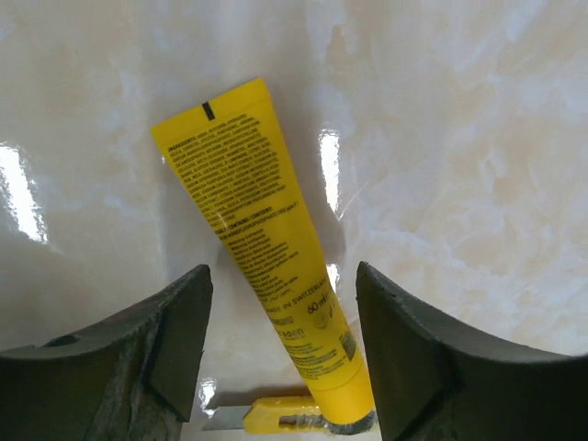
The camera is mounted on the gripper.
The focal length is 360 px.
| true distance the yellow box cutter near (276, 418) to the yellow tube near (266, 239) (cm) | 10.2 |
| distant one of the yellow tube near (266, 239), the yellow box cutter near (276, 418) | yellow box cutter |
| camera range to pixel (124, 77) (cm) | 13.1 |
